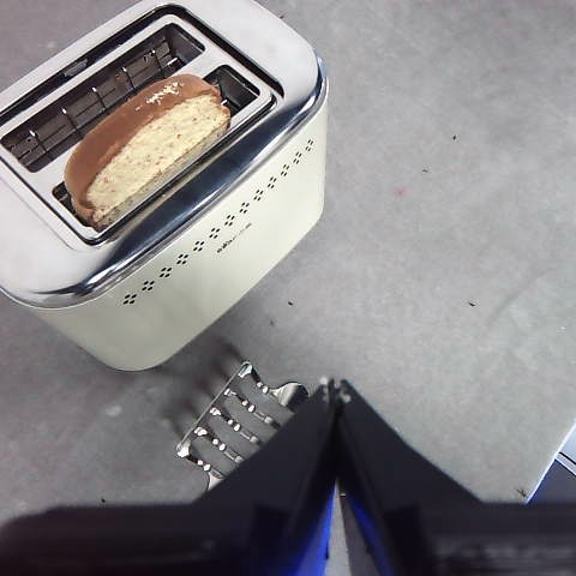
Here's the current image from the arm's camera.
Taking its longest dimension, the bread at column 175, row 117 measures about 102 millimetres.
